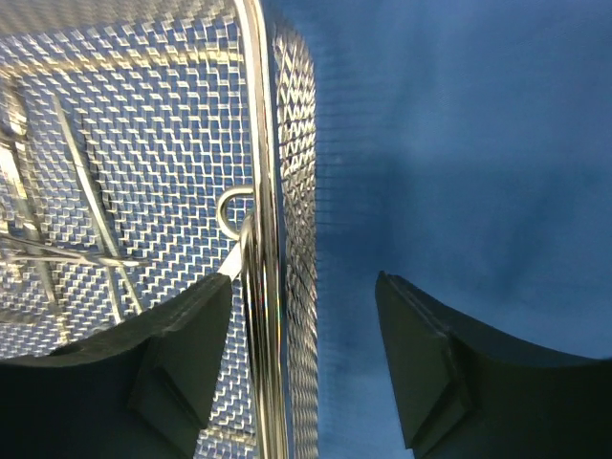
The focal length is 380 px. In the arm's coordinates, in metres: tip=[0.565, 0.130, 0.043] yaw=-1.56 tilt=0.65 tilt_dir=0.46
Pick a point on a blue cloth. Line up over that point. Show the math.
Blue cloth: at (464, 112)
Going straight down, the gripper lands at: (296, 275)
Error right in the picture ≈ 0.057 m
Error up in the picture ≈ 0.062 m
Picture right, in the arm's axes = (cos(yaw), sin(yaw)) = (cos(-1.56), sin(-1.56)) = (0.011, -1.000)
Picture up, in the arm's axes = (-sin(yaw), cos(yaw)) = (1.000, 0.011)
Move = error right × picture right + error up × picture up = 0.057 × (0.011, -1.000) + 0.062 × (1.000, 0.011) = (0.063, -0.056) m
Target = tip + move = (0.565, 0.130) + (0.063, -0.056) = (0.628, 0.074) m
Distance to move = √(0.063² + (-0.056)²) = 0.084 m
Lined up before moving (within 0.02 m)? 0.084 ≥ 0.02, so no
